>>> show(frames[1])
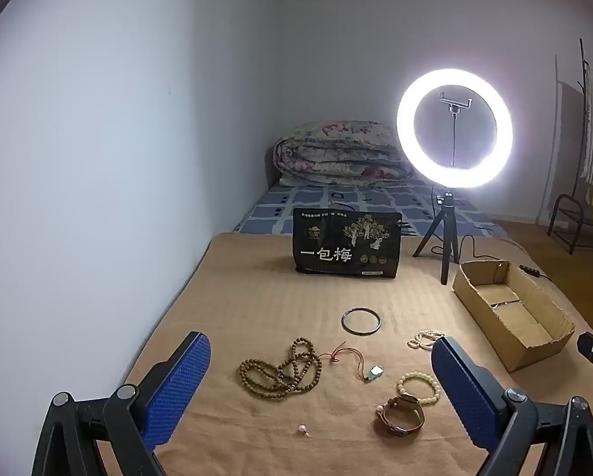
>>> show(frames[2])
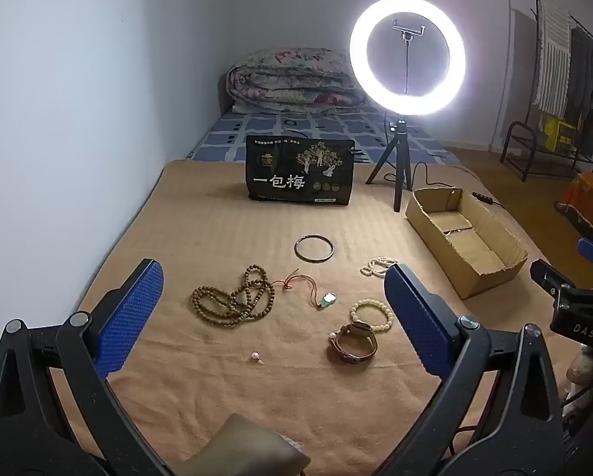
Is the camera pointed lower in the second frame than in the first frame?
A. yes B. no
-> A
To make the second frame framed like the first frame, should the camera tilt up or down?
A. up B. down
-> A
